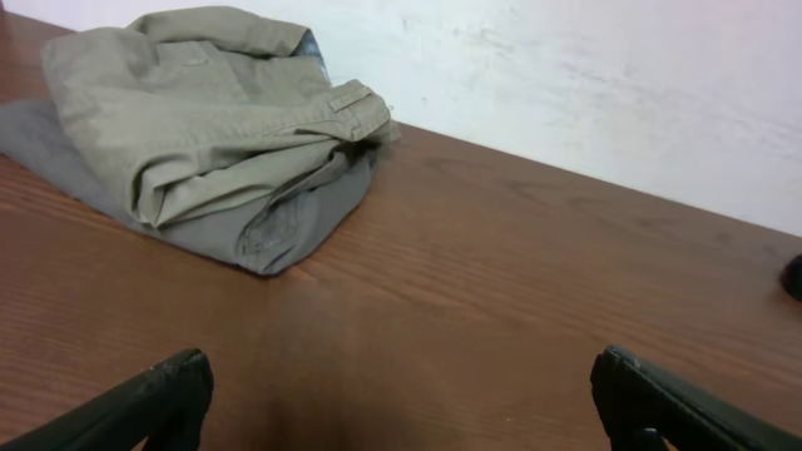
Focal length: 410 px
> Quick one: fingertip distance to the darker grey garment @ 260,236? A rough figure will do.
23 centimetres.
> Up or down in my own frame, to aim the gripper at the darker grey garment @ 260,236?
Down.
